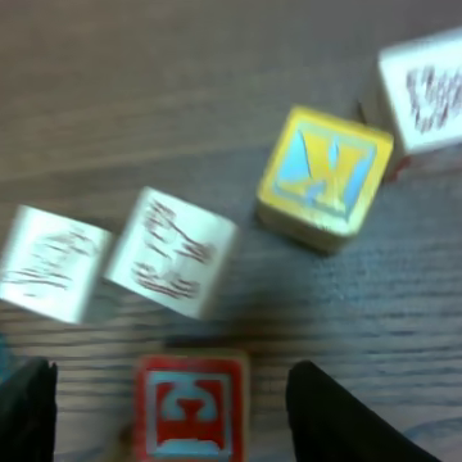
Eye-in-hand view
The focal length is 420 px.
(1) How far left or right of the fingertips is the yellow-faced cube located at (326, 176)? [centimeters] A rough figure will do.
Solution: Right: 4 cm.
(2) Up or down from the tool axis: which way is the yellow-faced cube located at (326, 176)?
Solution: Up.
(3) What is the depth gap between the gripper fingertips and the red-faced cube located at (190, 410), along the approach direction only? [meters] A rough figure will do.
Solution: 0.01 m.
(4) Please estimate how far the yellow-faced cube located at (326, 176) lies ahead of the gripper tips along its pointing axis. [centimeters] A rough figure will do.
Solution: 4 cm.
